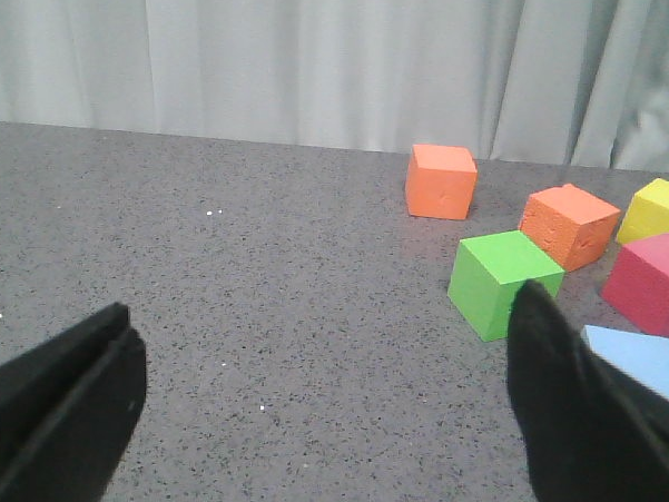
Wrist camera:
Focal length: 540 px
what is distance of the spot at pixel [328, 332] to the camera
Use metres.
The camera is 0.443 m from the spot at pixel [328, 332].
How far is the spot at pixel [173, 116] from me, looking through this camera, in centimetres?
The camera is 70.7 cm from the spot at pixel [173, 116].
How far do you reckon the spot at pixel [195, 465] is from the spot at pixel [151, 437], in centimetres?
That's roughly 3.6 cm.
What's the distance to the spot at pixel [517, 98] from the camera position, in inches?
Maybe 26.4 in.
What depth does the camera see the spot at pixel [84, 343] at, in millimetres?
80 mm, roughly.
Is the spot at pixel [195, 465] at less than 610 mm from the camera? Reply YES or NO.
YES
